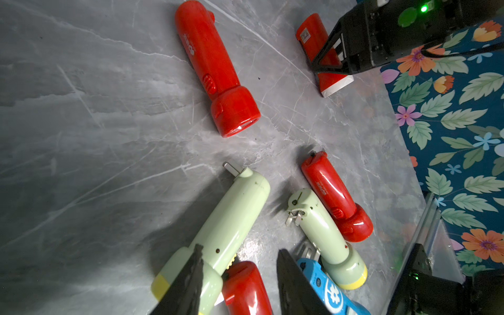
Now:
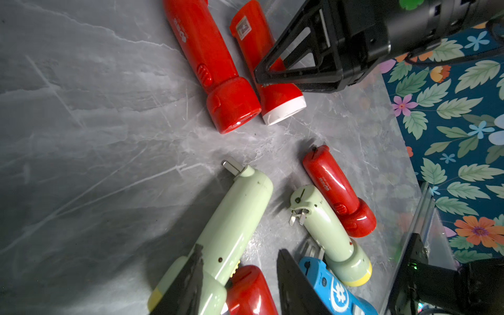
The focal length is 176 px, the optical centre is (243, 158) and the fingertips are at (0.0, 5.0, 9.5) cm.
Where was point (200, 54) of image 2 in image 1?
[206, 65]
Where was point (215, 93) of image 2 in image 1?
[218, 100]
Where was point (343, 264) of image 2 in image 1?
[338, 267]
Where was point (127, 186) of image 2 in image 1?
[137, 181]
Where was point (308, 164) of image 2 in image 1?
[306, 169]
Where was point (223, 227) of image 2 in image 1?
[222, 222]
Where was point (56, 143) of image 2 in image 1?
[78, 141]
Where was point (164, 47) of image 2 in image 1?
[174, 58]
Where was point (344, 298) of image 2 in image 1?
[338, 300]
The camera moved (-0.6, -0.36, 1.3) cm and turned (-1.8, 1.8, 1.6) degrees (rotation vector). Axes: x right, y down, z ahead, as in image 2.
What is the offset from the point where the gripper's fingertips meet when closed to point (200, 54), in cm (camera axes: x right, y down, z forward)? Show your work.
Match in image 1: (206, 65)
Lens distortion: small
Corrected for the turn = (206, 65) rotated by (1.8, -1.8, -1.6) degrees = (197, 58)
Shift in y = 58 - 54 = 4 px, too small to triangulate
Depth ~ 14.5 cm
Right of the camera ~ -3.6 cm
Down from the camera ~ -8.0 cm
Offset = (right, down, depth) - fingertips = (-3.6, -8.0, 14.5) - (0.0, 5.0, 9.5) = (-3.6, -13.0, 5.0) cm
Between the fingers? no
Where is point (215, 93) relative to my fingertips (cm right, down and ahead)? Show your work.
Match in image 1: (218, 100)
Lens distortion: small
Corrected for the turn = (218, 100) rotated by (1.8, -1.8, -1.6) degrees = (210, 94)
Shift in x = 210 - 215 = -5 px, too small to triangulate
Depth ~ 14.6 cm
Right of the camera ~ -2.4 cm
Down from the camera ~ -5.0 cm
Offset = (right, down, depth) - fingertips = (-2.4, -5.0, 14.6) - (0.0, 5.0, 9.5) = (-2.4, -10.0, 5.1) cm
Between the fingers? no
